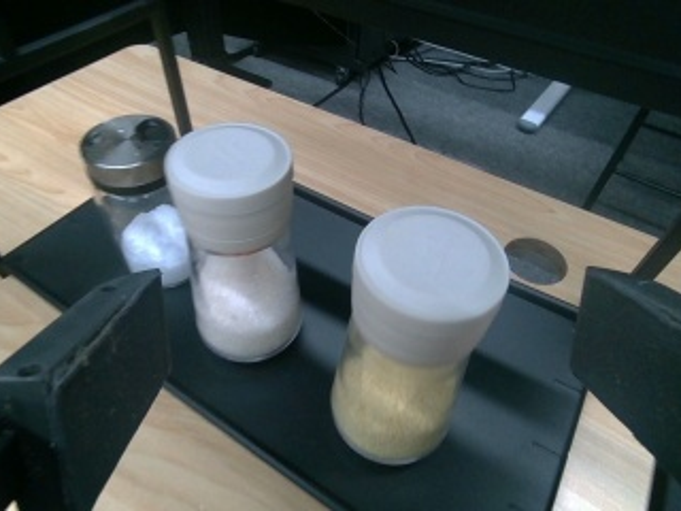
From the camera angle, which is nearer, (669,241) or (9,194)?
(669,241)

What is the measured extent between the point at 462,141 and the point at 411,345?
1644 mm

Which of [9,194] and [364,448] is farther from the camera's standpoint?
[9,194]

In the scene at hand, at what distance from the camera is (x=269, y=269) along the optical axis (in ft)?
0.75

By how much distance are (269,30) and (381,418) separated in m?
1.89

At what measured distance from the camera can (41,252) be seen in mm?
325

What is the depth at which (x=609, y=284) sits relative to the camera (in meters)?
0.09

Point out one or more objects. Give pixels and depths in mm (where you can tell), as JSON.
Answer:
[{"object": "small glass jar", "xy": [135, 194]}, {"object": "yellow-grain jar", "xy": [416, 337], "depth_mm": 162}, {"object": "white-grain jar", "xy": [239, 243], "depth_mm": 203}]

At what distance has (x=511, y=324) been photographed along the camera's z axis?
0.30 m

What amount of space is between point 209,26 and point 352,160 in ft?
4.28

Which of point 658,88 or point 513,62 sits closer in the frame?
point 658,88

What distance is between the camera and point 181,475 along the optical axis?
24.0 cm

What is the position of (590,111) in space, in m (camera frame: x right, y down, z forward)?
(1.000, -0.575, 1.878)

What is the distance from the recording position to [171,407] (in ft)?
0.87

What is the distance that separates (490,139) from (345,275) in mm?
1555

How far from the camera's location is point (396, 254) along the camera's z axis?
0.16 metres

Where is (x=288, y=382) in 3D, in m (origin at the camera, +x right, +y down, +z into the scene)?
(-0.031, 0.074, 0.270)

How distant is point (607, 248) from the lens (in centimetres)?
37.3
